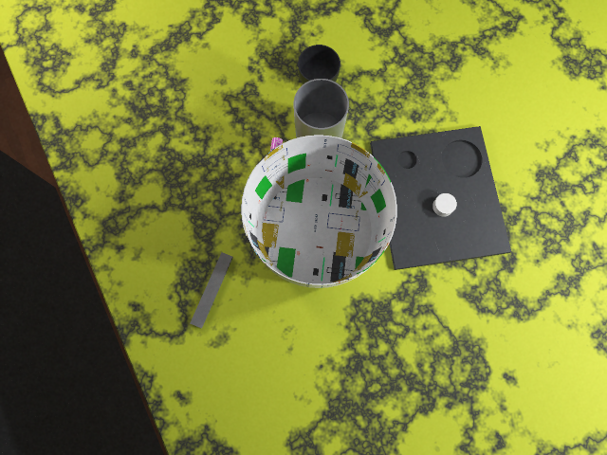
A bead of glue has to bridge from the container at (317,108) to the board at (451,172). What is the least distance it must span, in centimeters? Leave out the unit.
4
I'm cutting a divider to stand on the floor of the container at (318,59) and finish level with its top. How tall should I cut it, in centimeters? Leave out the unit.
3
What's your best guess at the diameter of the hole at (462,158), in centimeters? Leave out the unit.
5
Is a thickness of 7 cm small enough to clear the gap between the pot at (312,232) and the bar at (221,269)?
No.
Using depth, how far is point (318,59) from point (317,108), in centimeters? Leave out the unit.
8
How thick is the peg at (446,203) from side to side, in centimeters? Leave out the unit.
3
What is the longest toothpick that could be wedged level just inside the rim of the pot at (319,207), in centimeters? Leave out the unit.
17
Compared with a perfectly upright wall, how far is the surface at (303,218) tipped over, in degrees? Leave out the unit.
90
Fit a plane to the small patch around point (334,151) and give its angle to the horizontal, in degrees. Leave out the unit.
85
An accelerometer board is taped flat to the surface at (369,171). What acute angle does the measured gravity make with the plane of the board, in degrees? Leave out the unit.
5
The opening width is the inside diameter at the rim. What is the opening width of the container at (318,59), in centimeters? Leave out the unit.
6
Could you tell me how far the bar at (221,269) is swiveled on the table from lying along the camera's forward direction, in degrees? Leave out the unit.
21
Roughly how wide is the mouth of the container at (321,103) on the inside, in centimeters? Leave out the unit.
6
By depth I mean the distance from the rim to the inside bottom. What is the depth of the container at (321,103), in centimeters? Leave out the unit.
9
